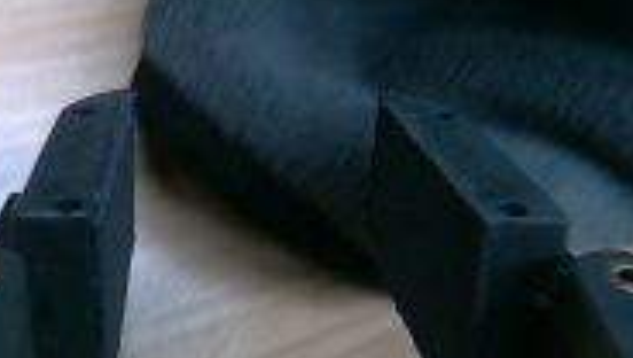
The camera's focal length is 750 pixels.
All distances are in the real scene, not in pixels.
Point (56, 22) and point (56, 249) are eight centimetres apart.
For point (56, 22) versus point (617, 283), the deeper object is point (56, 22).
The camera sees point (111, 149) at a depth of eight centimetres.
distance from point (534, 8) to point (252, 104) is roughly five centimetres
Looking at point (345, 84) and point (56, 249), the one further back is point (345, 84).
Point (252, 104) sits eleven centimetres from the camera.
